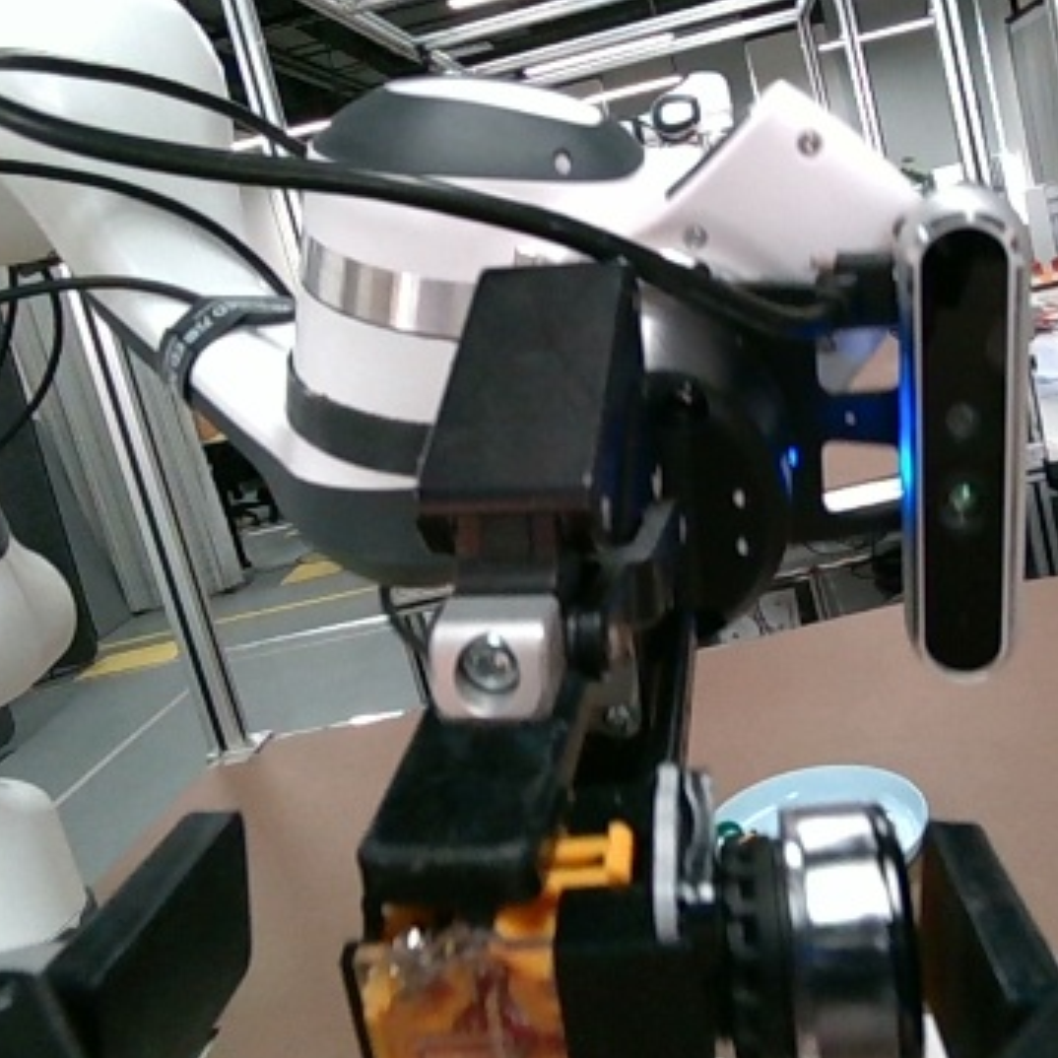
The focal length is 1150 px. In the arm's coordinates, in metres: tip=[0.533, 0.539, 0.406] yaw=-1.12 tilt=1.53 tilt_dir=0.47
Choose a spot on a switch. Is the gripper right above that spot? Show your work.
Switch: at (752, 988)
Spot straight below the gripper: (593, 843)
Offset right in the image ≈ 0.019 m
Offset up in the image ≈ -0.029 m
Image right, in the arm's axes = (cos(yaw), sin(yaw)) = (cos(-1.12), sin(-1.12)) = (0.436, -0.900)
Image up, in the arm's axes = (-sin(yaw), cos(yaw)) = (0.900, 0.436)
Move = offset right × image right + offset up × image up = 0.019 × (0.436, -0.900) + (-0.029) × (0.900, 0.436) = (-0.018, -0.030) m
Target = tip + move = (0.533, 0.539) + (-0.018, -0.030) = (0.515, 0.509) m
Length of the move = √((-0.018)² + (-0.030)²) = 0.035 m
Lined up (within 0.02 m)? 0.035 ≥ 0.02, so no
